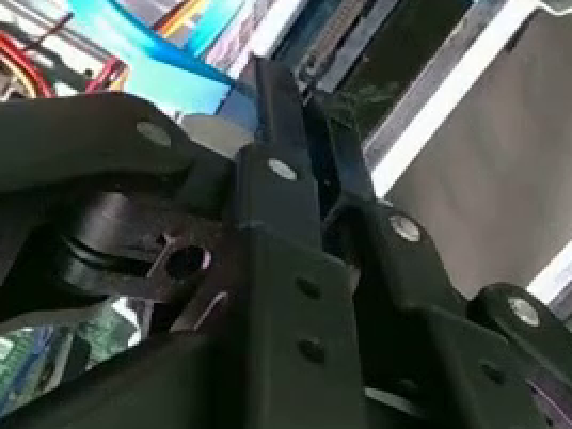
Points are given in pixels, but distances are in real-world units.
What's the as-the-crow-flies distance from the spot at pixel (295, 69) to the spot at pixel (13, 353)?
Approx. 0.260 metres.
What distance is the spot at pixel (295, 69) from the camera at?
Approx. 0.181 metres.
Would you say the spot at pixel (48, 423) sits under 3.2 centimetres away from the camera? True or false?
False.
